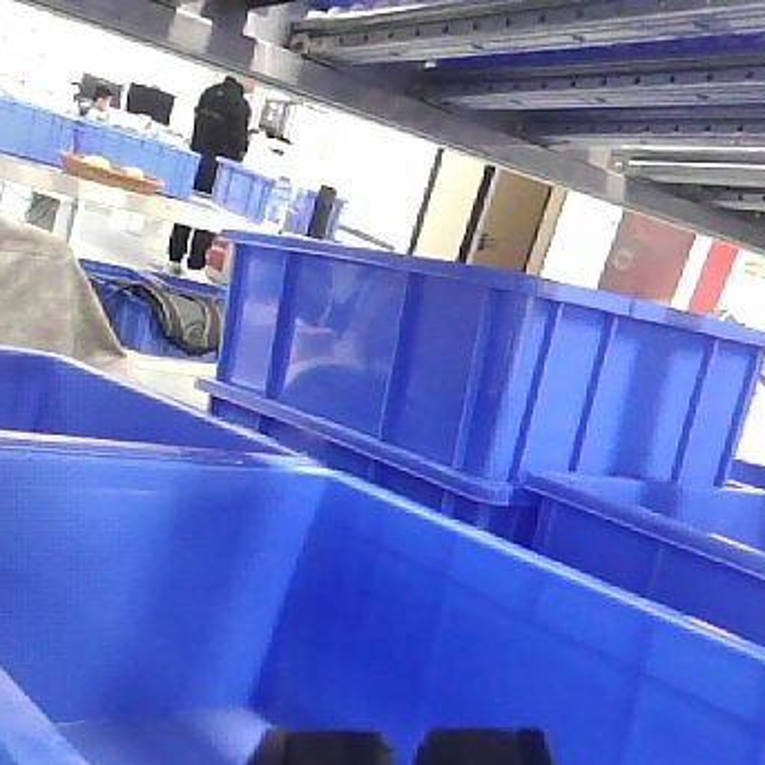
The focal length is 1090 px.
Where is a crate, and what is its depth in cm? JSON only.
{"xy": [491, 373], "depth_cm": 83.1}
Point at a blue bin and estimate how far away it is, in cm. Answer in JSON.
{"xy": [244, 601], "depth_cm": 68.1}
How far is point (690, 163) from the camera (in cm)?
105.3
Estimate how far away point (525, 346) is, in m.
0.807
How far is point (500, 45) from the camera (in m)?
0.857
